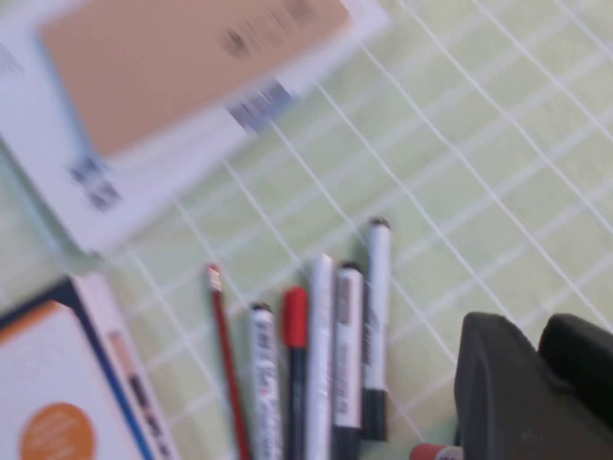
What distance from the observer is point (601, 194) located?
40.5 centimetres

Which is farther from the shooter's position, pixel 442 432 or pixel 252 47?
pixel 252 47

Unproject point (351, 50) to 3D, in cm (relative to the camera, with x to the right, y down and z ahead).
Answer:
(3.9, -14.2, 44.2)

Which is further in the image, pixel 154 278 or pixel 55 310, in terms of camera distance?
pixel 154 278

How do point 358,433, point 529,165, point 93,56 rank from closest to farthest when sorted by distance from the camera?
point 358,433, point 529,165, point 93,56

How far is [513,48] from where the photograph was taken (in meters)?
0.45

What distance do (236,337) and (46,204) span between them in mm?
183

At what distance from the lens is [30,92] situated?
456 mm

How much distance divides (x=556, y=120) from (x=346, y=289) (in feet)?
0.66

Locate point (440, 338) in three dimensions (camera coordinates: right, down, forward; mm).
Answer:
(93, 67, 388)

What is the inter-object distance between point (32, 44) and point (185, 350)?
10.90 inches

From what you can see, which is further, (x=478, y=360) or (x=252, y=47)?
(x=252, y=47)

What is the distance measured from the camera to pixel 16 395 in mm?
370

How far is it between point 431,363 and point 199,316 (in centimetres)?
16.2

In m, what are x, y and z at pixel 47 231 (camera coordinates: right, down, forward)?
(-0.191, -0.005, 0.441)

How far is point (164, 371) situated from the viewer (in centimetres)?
40.1

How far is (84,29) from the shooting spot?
1.498ft

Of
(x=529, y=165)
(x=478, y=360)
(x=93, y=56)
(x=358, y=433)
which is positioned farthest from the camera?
(x=93, y=56)

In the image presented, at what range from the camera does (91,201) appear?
42.3 cm

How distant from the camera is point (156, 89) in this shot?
1.409ft

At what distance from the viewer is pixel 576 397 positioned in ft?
0.30

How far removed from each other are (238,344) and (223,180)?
124mm

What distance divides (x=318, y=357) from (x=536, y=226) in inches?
6.93
